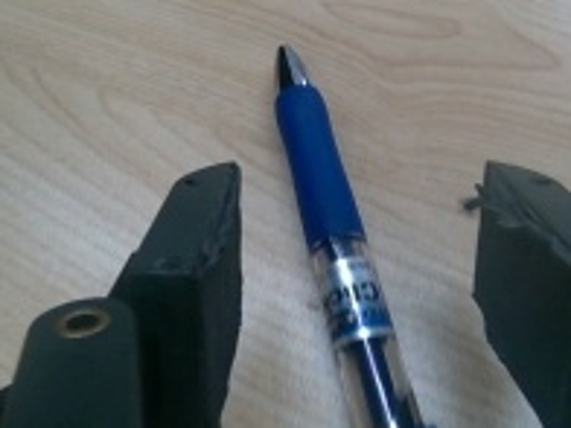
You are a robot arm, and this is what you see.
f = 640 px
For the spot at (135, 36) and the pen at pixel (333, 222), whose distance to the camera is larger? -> The spot at (135, 36)
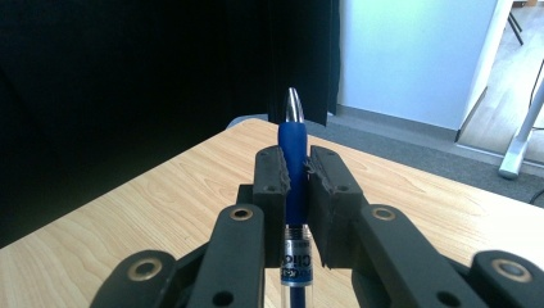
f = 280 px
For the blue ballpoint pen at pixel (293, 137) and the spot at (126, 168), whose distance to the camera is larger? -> The spot at (126, 168)
